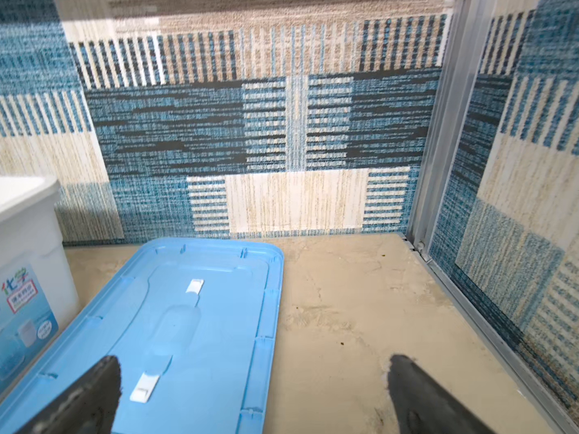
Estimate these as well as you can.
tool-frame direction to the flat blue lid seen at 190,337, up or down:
Down.
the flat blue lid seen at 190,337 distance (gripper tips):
253 mm.
